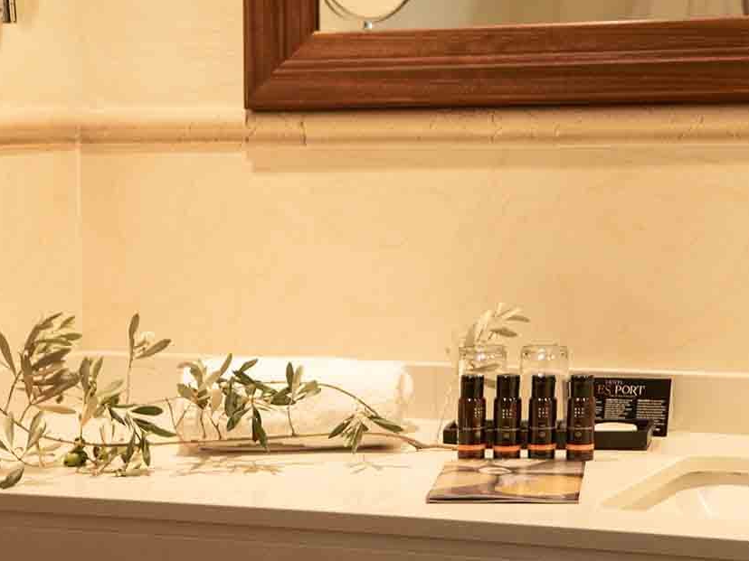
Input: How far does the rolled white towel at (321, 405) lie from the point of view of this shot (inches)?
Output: 90.7 inches.
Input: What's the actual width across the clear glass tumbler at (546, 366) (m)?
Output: 0.055 metres.
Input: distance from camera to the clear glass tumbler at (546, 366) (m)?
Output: 2.285 metres.
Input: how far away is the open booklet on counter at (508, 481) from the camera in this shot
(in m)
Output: 2.129 metres.
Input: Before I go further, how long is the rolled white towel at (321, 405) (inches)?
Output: 9.5 inches.
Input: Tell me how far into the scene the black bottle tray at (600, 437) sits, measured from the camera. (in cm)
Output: 230.3 centimetres.
